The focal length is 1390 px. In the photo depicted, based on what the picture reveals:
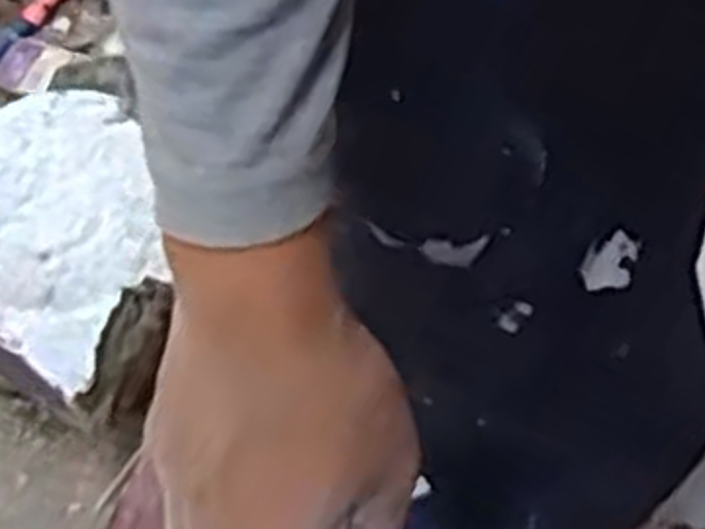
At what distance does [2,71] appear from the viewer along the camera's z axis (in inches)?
46.94

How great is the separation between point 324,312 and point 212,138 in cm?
6.1

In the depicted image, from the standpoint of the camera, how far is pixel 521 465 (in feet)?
2.035

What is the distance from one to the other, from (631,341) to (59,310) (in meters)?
0.378

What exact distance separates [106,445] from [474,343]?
1.510 ft

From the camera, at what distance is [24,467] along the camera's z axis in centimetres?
94.5

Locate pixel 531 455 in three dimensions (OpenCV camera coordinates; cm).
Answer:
(7.8, 8.3, 61.6)

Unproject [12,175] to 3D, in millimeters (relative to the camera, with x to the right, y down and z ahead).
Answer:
(-216, -56, 868)

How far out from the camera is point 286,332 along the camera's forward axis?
388 mm

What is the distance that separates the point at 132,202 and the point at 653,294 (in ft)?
1.229

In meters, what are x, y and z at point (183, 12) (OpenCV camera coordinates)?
(-0.044, -0.065, 0.355)

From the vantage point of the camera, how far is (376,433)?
0.407 meters

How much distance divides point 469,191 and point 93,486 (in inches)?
19.93

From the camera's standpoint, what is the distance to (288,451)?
40.2cm

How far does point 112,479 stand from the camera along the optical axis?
927mm

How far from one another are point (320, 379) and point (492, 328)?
16.1cm

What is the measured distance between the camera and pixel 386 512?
42.8cm

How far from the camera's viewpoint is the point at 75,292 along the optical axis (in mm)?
839
